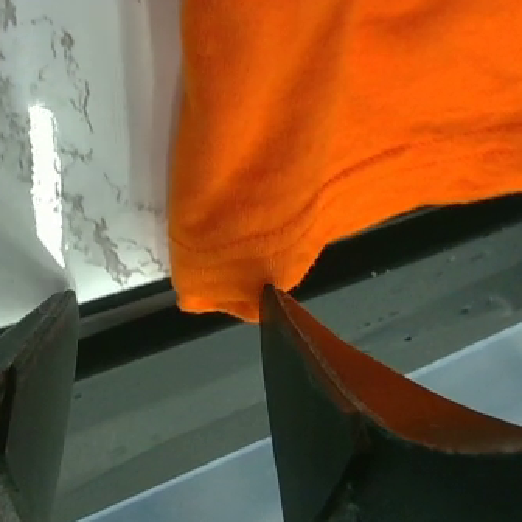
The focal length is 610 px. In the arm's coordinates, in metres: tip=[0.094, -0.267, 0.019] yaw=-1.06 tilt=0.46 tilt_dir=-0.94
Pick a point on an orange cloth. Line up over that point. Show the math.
Orange cloth: pixel (417, 30)
Spot straight below the gripper: (142, 269)
Gap right in the image ≈ 0.062 m
Gap up in the image ≈ 0.057 m
Image right, in the arm's axes = (cos(yaw), sin(yaw)) = (cos(-1.06), sin(-1.06)) = (0.489, -0.872)
Image up, in the arm's axes = (-sin(yaw), cos(yaw)) = (0.872, 0.489)
Move = gap right · image right + gap up · image up = 0.062 · (0.489, -0.872) + 0.057 · (0.872, 0.489) = (0.080, -0.026) m
Goal = tip + move = (0.094, -0.267) + (0.080, -0.026) = (0.174, -0.293) m
Length of the move = √(0.080² + (-0.026)²) = 0.084 m
Lined up before moving (within 0.02 m)? 0.084 ≥ 0.02, so no
